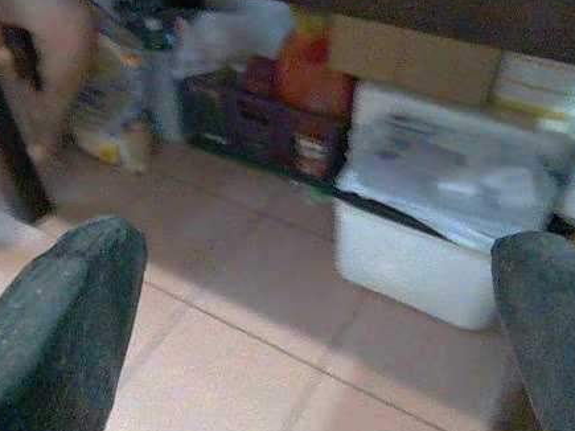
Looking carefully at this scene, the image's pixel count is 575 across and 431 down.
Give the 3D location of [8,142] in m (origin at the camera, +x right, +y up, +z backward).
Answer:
(-0.541, 0.142, -1.020)

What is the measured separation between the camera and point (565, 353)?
80mm

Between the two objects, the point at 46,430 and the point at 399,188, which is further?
the point at 399,188

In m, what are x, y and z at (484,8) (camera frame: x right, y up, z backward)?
(0.147, 0.155, -0.404)

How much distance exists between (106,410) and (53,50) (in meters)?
1.098

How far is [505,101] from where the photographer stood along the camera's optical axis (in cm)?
95.8

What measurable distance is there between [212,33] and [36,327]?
1207 millimetres

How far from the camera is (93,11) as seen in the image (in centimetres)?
99.8

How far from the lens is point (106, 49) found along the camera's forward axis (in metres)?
1.079

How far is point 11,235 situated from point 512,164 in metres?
0.996

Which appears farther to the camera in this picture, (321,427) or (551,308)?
(321,427)

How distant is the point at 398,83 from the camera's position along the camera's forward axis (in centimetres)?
99.4

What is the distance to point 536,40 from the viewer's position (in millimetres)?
403

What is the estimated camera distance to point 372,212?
2.838ft

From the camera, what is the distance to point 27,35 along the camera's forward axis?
1.118m

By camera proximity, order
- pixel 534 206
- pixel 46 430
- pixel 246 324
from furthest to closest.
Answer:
pixel 246 324, pixel 534 206, pixel 46 430

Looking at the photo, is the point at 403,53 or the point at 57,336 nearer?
the point at 57,336

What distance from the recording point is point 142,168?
1276 millimetres

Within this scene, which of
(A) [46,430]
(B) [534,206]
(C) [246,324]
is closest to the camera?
(A) [46,430]

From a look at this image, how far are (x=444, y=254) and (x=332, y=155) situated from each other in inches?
15.70

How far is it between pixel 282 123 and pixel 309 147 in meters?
0.080

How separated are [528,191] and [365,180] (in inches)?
9.59

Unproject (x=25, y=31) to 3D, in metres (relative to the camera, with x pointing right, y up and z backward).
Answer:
(-0.548, 0.386, -1.100)
